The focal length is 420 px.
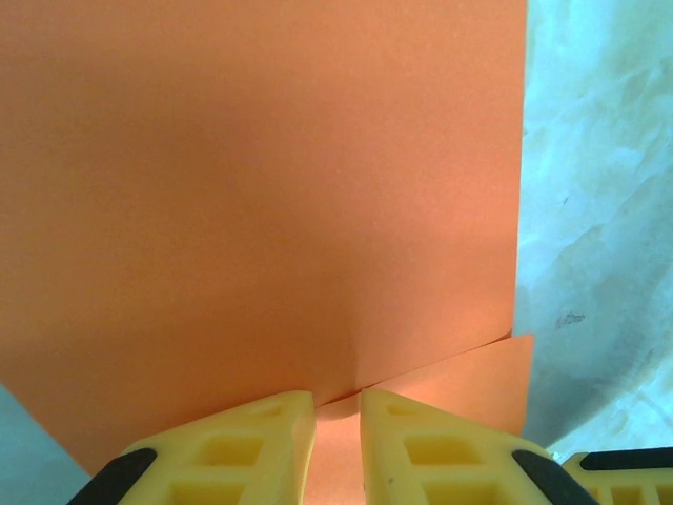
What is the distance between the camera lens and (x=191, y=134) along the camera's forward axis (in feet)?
0.20

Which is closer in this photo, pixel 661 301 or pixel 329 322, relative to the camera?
pixel 329 322

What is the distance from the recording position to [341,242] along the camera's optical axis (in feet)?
0.26

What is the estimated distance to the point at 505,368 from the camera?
0.12 m

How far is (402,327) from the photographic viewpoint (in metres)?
0.10

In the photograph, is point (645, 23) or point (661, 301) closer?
point (645, 23)

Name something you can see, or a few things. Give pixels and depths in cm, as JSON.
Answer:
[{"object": "paper", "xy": [264, 189], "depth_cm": 6.8}]

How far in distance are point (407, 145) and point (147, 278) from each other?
5.1cm

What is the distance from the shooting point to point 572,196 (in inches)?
4.27

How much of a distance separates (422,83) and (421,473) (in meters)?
0.06

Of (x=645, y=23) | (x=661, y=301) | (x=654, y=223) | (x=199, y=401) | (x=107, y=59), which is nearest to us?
(x=107, y=59)

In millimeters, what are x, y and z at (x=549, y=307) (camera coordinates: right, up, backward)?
(66, -15, -123)

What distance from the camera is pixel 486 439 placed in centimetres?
6.7

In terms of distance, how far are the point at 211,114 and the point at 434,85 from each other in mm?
41

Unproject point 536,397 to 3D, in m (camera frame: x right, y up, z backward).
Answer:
(0.071, -0.048, -0.140)

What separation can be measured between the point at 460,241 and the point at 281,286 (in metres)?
0.04

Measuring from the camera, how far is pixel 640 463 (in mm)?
112

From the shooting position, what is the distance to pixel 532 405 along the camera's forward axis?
0.462 ft
